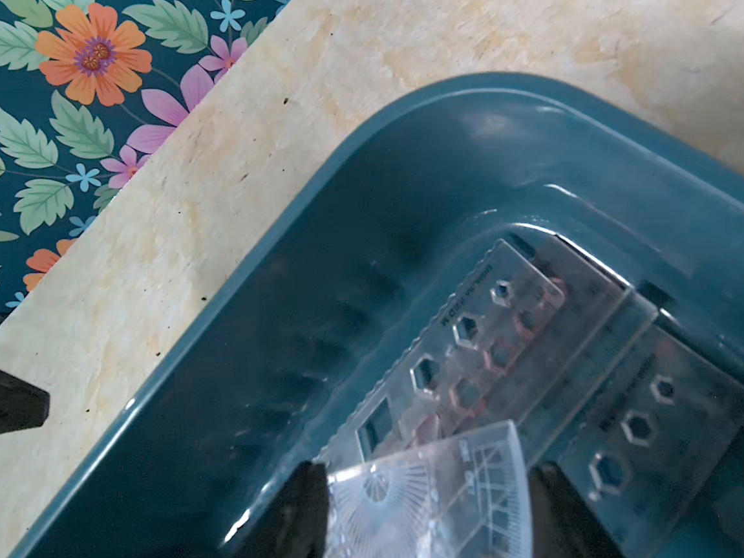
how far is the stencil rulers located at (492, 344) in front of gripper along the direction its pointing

about 7.4 cm

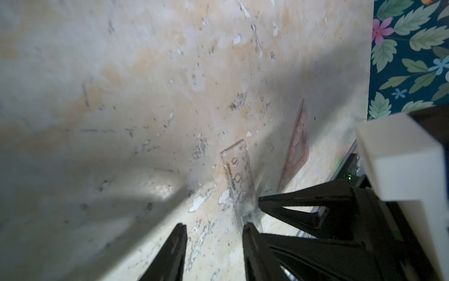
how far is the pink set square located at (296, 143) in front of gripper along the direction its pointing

about 13.2 cm

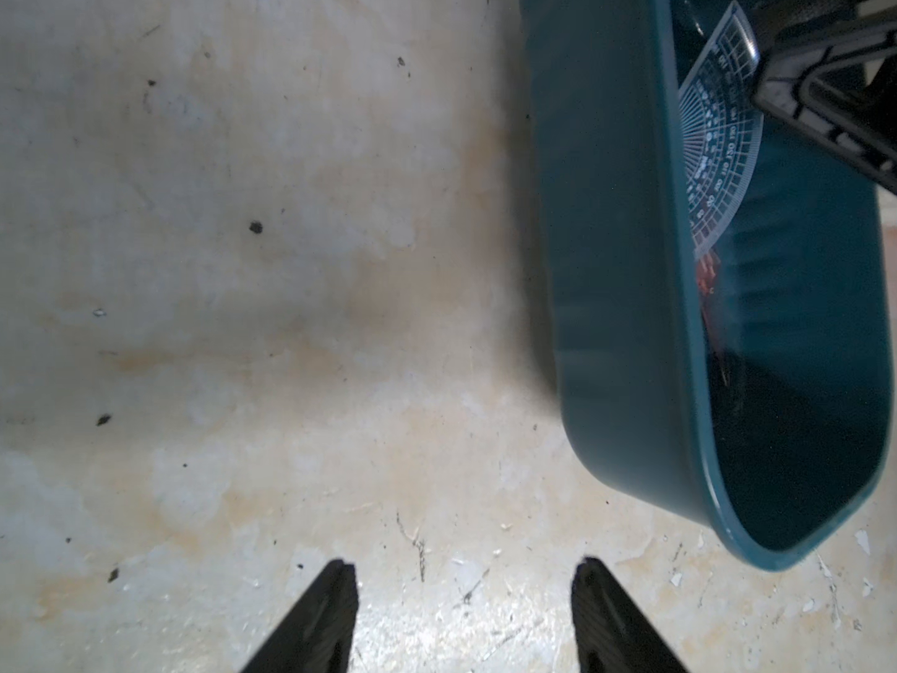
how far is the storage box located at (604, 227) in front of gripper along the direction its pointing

about 6.8 cm

